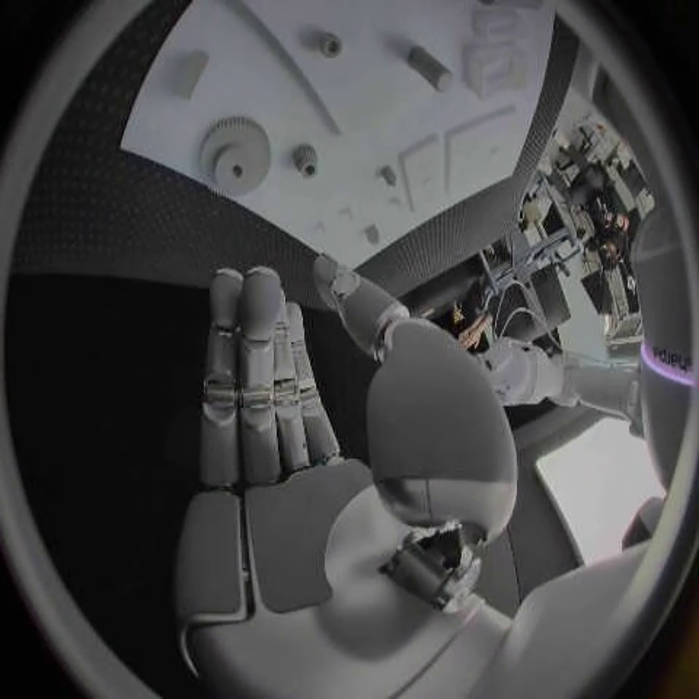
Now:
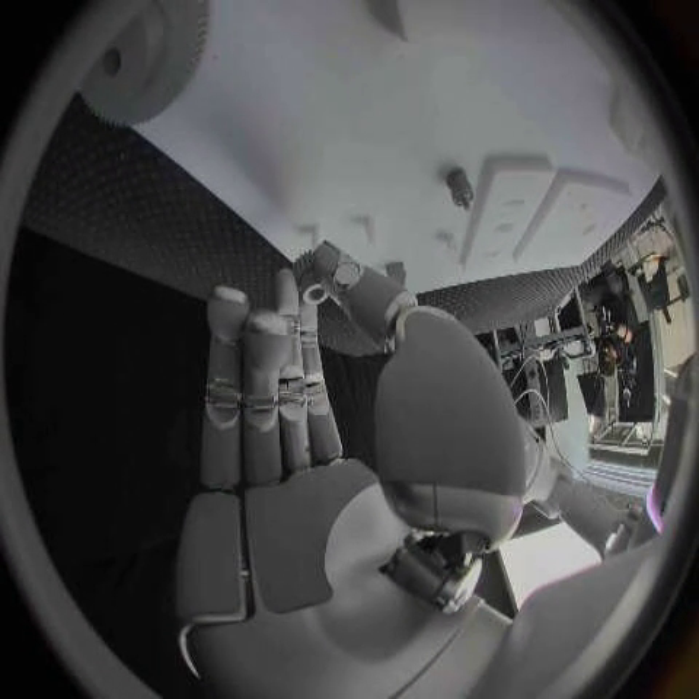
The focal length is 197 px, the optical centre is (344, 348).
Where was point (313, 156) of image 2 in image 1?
[316, 190]
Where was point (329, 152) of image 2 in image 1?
[323, 186]
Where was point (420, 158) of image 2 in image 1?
[365, 171]
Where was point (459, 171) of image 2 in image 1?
[387, 167]
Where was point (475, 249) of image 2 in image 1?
[416, 199]
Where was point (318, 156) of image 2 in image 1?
[318, 190]
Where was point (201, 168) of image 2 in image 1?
[262, 210]
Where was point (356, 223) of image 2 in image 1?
[342, 213]
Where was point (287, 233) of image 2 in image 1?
[306, 231]
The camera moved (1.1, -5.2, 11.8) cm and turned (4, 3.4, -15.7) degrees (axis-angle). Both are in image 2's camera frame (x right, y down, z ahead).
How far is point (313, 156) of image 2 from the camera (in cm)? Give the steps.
Match in image 1: (316, 190)
Lens distortion: too large to triangulate
Depth: about 8.5 cm
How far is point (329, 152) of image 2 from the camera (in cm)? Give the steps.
Match in image 1: (323, 186)
Lens distortion: too large to triangulate
Depth: about 8.4 cm
